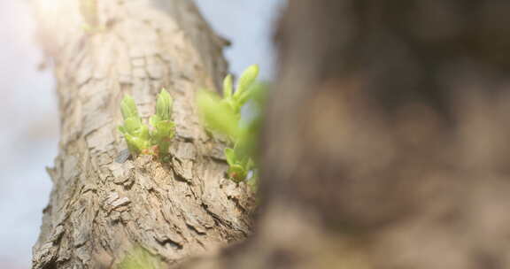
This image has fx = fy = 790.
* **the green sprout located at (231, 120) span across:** 2 cm
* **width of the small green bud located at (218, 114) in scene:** 1 cm
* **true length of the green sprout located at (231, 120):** 4 cm
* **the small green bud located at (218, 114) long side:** 2 cm
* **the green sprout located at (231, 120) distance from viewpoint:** 26 cm
